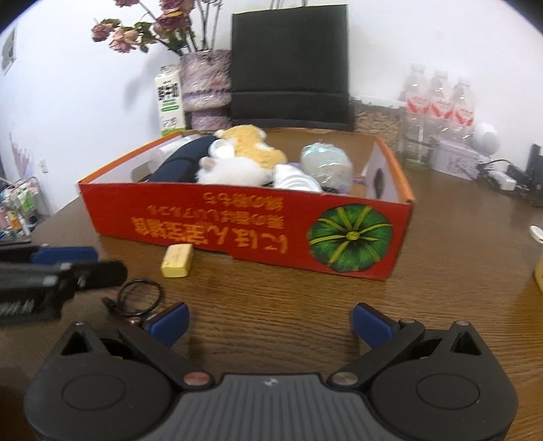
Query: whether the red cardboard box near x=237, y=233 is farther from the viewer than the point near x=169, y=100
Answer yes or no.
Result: no
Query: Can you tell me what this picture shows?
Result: A robot gripper's view of a wooden table with an open red box of soft toys and other items, a small yellowish block in front of it, and a vase, a black panel and clear bottles behind.
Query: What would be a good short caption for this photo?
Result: Red box of toys on a wooden table
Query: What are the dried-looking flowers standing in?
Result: a vase
